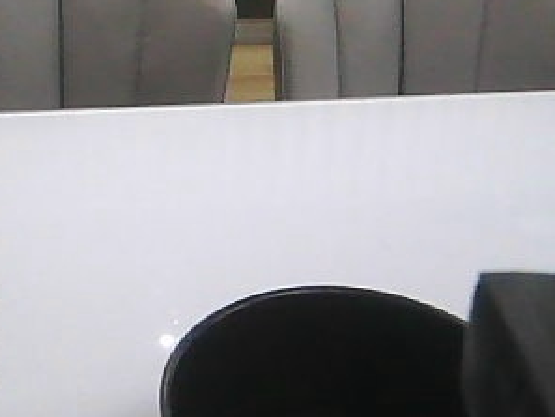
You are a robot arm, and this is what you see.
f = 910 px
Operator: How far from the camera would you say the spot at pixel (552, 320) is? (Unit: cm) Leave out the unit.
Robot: 10.2
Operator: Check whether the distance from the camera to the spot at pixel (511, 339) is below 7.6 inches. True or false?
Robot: true
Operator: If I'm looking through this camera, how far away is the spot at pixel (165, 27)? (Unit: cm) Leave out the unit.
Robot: 131.8
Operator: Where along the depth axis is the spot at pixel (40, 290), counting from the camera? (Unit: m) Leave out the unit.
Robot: 0.624
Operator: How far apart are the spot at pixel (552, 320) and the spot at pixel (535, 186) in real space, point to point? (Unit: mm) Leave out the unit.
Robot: 741
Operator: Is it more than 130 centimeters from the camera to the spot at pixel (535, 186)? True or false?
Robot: false
